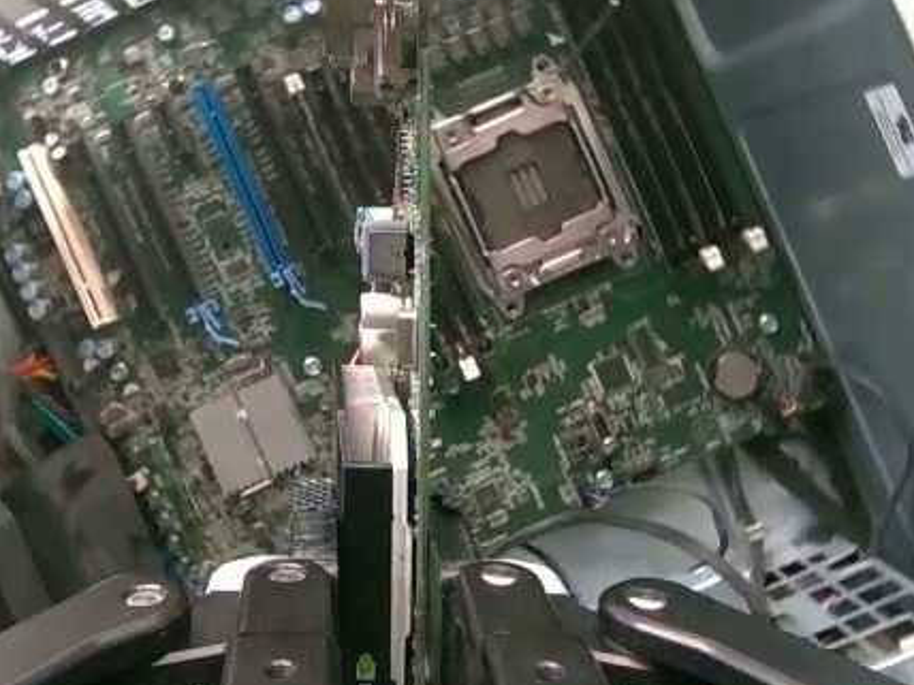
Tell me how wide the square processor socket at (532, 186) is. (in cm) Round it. I'd put it at 7 centimeters.
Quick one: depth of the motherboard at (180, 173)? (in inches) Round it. It's about 15 inches away.
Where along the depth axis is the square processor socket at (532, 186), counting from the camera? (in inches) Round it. 15 inches.
